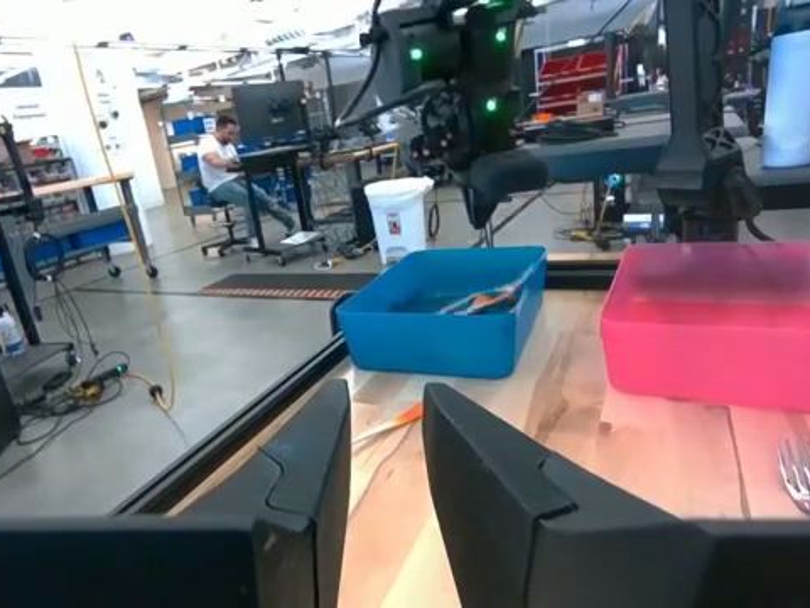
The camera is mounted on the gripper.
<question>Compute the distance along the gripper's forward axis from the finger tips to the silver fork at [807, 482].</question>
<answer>about 180 mm</answer>
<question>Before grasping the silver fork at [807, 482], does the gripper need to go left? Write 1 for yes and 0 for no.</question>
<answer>0</answer>
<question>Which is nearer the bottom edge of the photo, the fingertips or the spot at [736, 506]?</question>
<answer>the spot at [736, 506]</answer>
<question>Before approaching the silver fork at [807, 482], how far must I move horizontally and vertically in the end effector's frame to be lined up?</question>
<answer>right: 278 mm; down: 158 mm</answer>
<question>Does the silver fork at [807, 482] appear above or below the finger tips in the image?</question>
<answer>below</answer>
